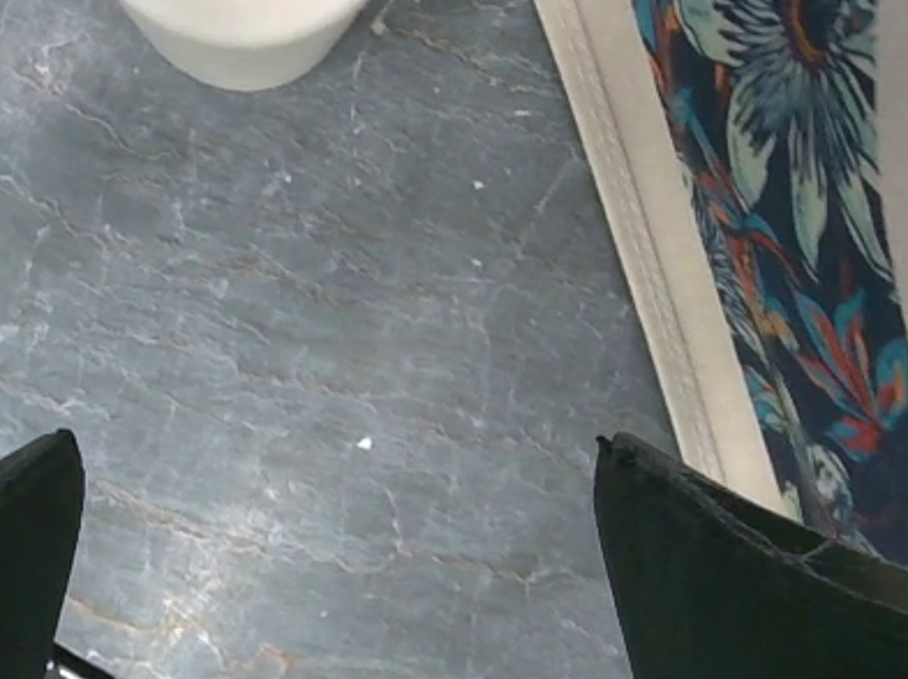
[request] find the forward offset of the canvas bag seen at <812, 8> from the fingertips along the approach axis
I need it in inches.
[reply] 3.4 in.
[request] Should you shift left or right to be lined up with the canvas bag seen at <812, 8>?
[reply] Right.
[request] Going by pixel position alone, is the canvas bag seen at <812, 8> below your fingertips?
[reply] No.
